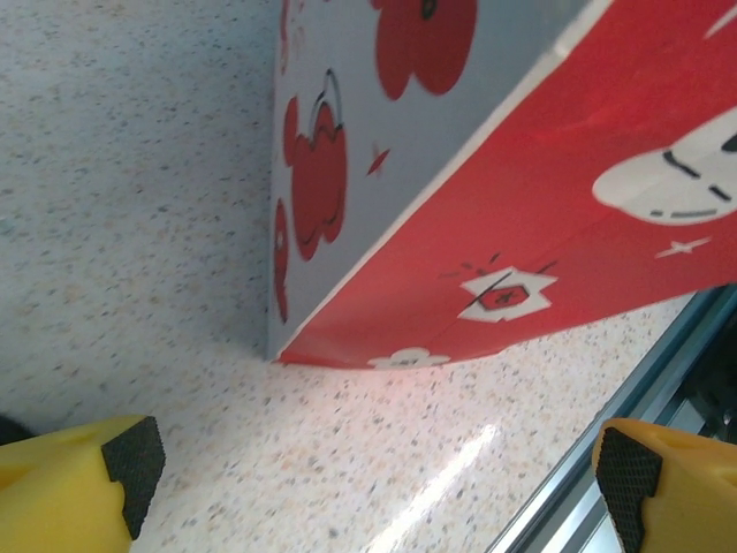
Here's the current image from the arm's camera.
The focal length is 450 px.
Point column 324, row 448 and the red bag at column 518, row 207 differ in depth, and the closer of them is the red bag at column 518, row 207.
Looking through the camera, point column 45, row 365 is about 20.7 centimetres away.
Comparing point column 48, row 384 with point column 168, row 68, the object at greater depth is point column 168, row 68.
